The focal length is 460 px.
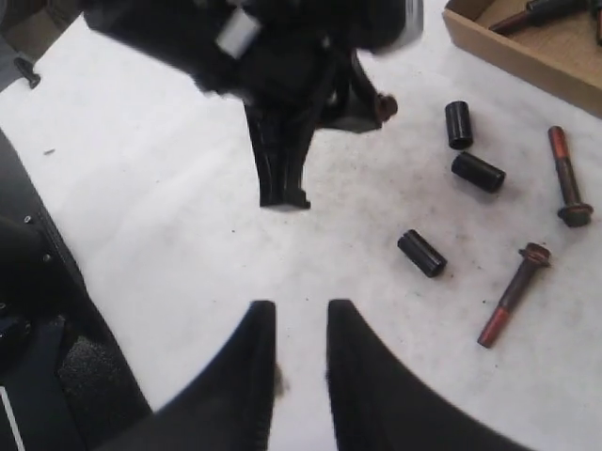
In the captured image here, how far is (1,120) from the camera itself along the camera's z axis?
67.3 cm

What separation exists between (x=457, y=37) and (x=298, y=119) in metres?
0.219

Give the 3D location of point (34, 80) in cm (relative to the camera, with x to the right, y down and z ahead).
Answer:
(-38.6, -17.9, 66.8)

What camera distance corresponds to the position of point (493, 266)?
0.321 meters

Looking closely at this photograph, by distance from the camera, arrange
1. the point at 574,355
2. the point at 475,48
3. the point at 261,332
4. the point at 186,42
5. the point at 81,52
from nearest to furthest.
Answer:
1. the point at 261,332
2. the point at 186,42
3. the point at 574,355
4. the point at 475,48
5. the point at 81,52

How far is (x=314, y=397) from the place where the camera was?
1.120 ft

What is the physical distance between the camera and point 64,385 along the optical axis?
441 millimetres

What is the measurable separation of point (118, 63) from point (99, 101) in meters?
0.056

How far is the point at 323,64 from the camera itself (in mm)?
222

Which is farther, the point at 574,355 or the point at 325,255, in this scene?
the point at 325,255

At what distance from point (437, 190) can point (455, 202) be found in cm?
1.7

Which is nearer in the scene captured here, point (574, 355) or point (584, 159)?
point (574, 355)

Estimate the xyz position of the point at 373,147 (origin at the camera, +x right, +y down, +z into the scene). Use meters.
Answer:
(0.062, -0.049, 0.395)

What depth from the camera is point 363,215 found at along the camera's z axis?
376 mm

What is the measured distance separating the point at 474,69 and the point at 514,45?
0.167 ft

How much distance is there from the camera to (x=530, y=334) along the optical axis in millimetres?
297

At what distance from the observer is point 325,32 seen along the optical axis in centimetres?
20.8

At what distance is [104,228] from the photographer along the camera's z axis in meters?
0.502

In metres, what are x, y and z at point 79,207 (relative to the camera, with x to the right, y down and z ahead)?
(-0.256, 0.004, 0.532)

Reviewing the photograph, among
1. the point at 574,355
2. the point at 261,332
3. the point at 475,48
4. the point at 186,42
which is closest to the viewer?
the point at 261,332

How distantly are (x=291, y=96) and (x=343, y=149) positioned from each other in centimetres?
19.0

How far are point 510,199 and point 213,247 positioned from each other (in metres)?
0.256
